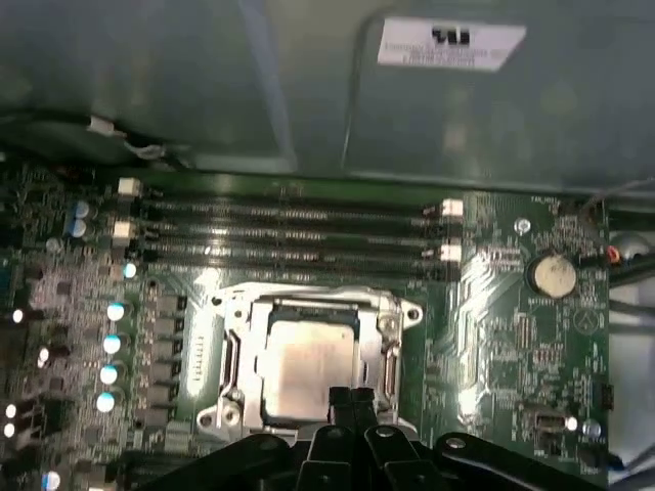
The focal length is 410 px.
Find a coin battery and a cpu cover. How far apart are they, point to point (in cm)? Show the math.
Coin battery: pixel (555, 275), depth: about 19.1 cm
Cpu cover: pixel (312, 303), depth: about 19.1 cm
Difference across the image: about 11.6 cm
Depth difference = 19.1 - 19.1 = 0.0 cm
Distance = sqrt(difference across the image^2 + depth difference^2) = sqrt(11.6^2 + 0.0^2) = 11.6 cm
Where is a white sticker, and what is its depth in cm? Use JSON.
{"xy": [449, 43], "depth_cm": 9.0}
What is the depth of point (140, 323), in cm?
19.2
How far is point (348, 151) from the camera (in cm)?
16.6
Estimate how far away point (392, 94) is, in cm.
11.6
